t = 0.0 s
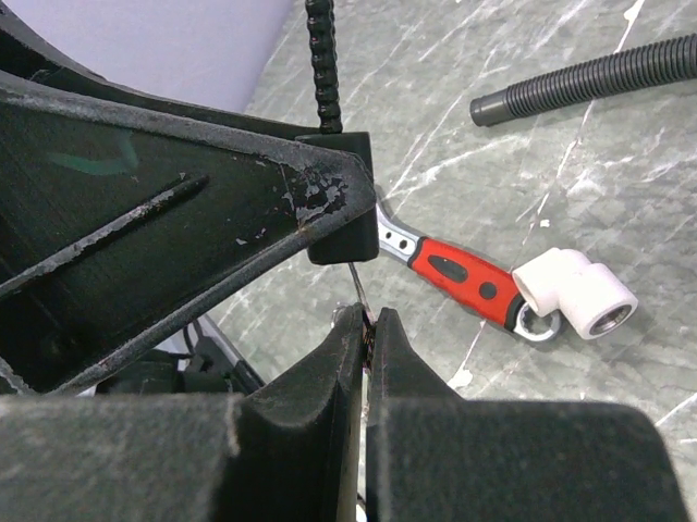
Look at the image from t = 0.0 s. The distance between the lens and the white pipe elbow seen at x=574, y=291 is 26.1cm.
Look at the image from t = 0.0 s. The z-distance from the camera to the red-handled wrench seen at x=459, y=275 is 34.5cm.
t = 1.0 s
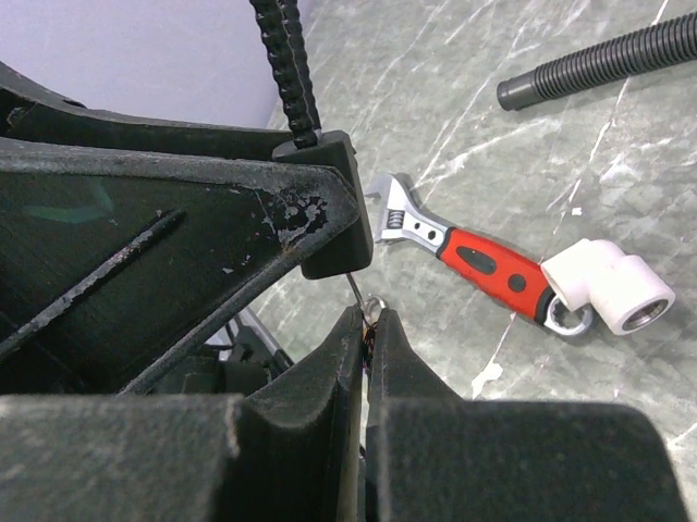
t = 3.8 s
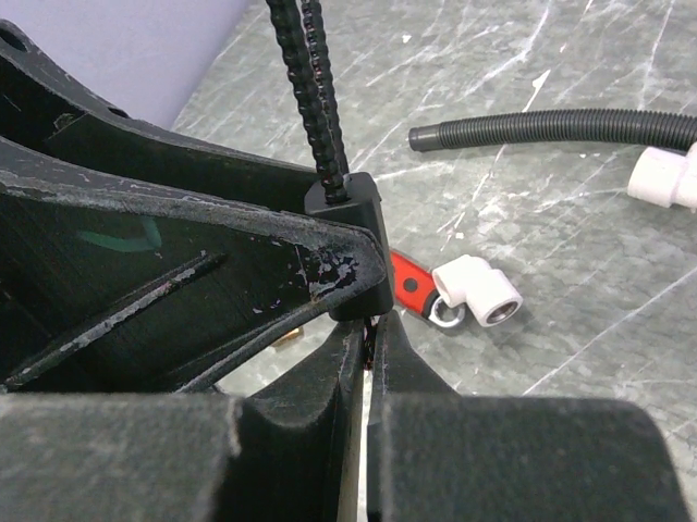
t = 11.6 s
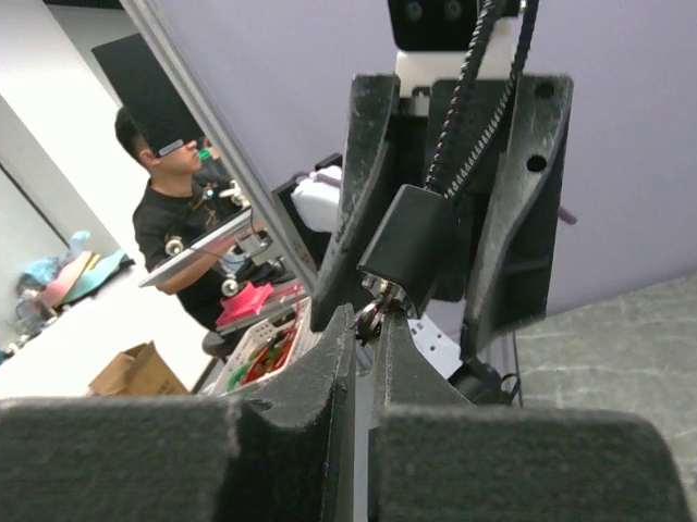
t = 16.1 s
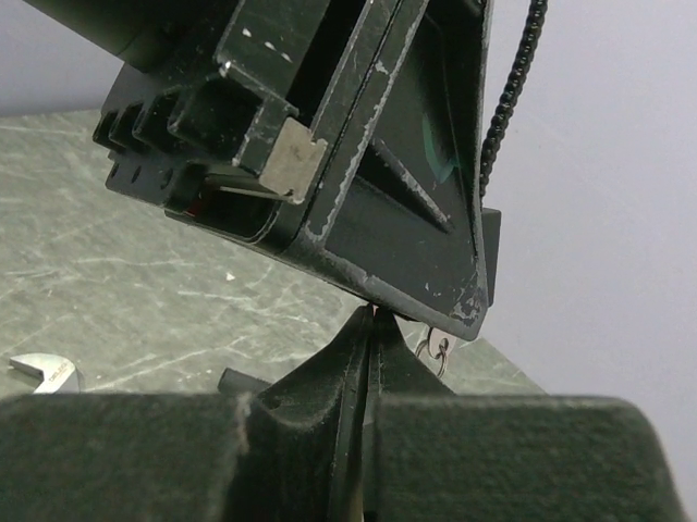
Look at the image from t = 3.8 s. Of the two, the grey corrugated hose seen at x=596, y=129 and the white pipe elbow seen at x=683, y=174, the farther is the grey corrugated hose.
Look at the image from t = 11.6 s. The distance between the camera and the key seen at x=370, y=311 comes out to 13.8cm.
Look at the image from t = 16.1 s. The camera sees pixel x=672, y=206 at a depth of 55.3cm.
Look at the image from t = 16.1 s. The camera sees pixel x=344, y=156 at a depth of 7.4cm.
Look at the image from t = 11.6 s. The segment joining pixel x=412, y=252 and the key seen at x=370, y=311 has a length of 3.0cm.
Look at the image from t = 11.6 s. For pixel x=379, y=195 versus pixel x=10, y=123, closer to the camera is pixel x=379, y=195.
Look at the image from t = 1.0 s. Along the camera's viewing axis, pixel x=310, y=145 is 10.7cm out.
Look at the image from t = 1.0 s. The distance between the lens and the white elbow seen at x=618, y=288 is 24.1cm.
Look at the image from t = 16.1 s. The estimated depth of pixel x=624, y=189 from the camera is 57.5cm.
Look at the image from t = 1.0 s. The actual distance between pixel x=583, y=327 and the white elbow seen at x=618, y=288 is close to 4.5cm.
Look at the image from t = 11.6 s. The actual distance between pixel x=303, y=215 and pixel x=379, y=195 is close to 35.4cm.
